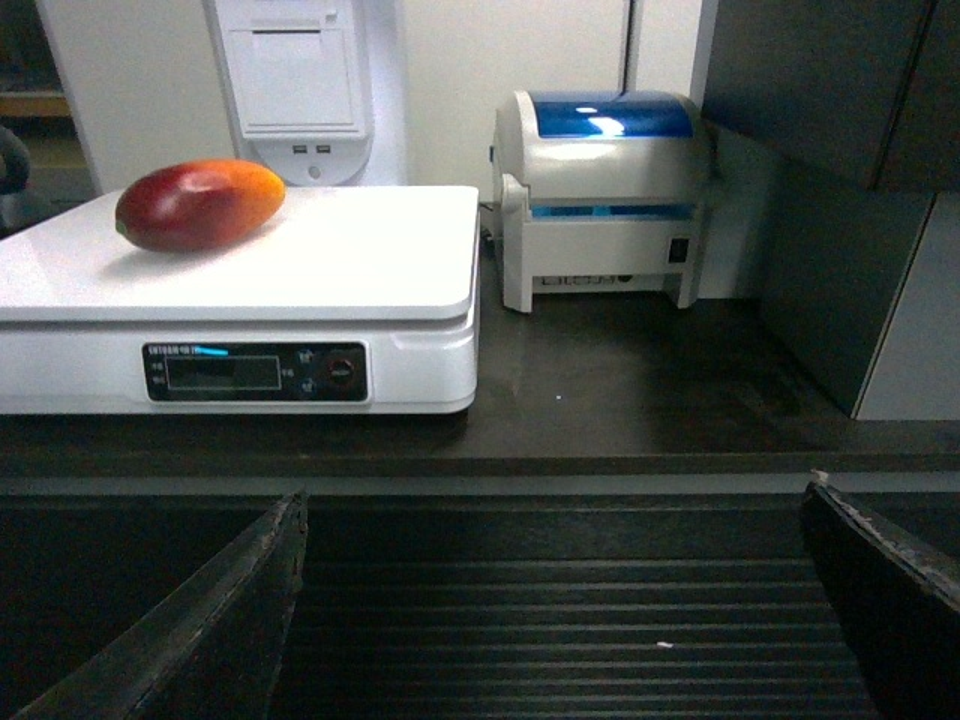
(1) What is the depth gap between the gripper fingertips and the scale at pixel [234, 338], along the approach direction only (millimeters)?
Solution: Around 232 mm to go.
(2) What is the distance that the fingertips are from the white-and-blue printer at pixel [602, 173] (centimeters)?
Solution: Roughly 43 cm.
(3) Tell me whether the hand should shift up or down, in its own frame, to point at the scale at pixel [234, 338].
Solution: It's down.
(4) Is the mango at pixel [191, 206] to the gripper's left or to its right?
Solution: Left, that's it.
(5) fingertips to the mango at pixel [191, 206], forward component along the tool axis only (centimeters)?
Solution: About 31 cm, forward only.
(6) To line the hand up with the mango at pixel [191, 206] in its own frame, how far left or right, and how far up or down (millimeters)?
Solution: The gripper should go 205 mm left and 30 mm down.
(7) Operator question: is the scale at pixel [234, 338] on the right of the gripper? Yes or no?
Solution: no
